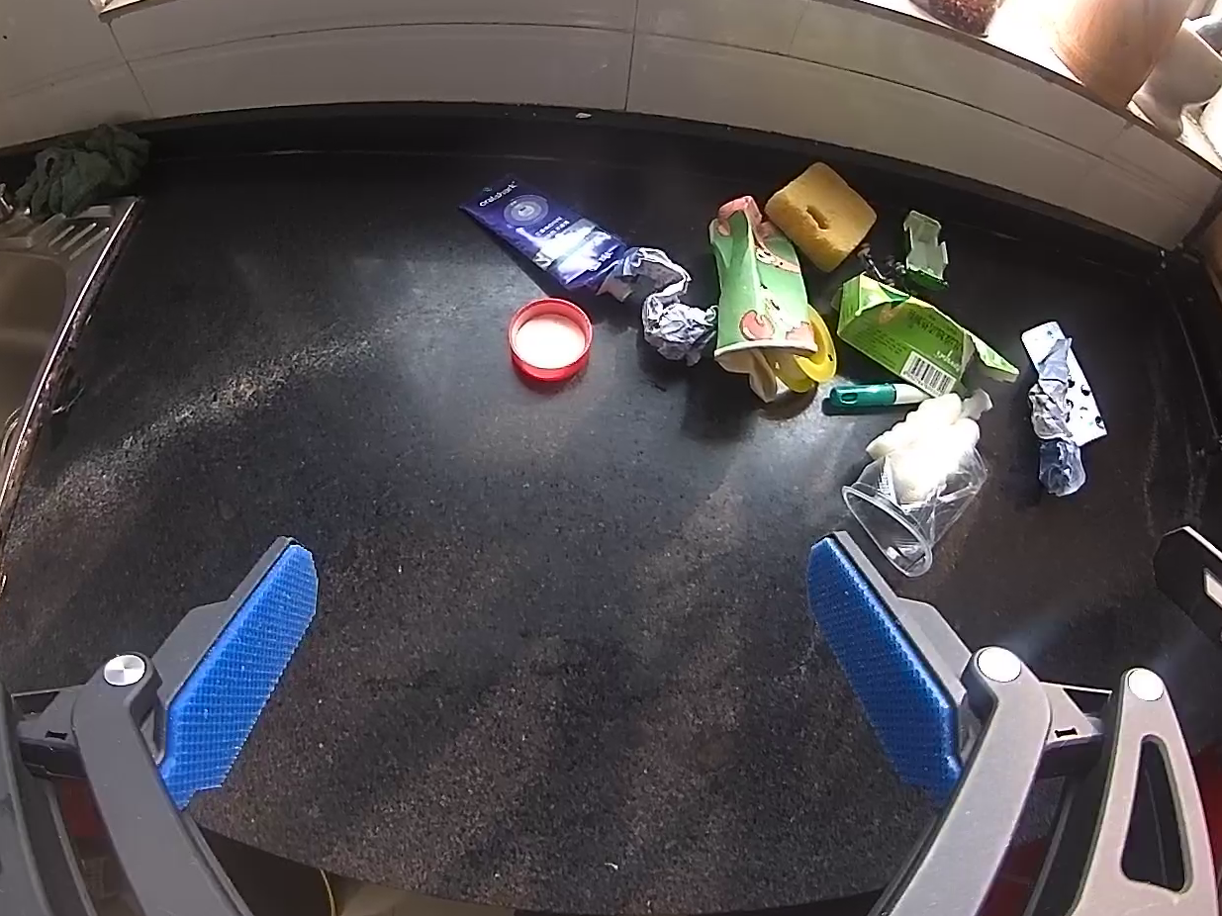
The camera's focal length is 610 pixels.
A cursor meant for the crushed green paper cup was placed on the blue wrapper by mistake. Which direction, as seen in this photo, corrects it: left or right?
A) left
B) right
B
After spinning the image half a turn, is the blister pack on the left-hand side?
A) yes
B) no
A
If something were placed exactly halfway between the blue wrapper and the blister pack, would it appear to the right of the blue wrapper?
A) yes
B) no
A
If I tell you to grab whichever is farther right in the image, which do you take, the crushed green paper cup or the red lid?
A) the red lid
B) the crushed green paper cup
B
